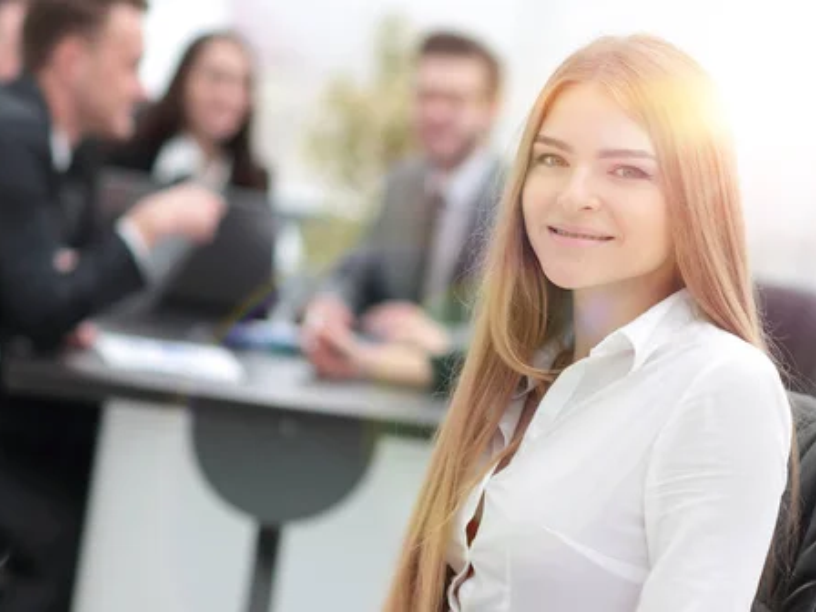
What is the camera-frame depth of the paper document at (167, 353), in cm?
257.2
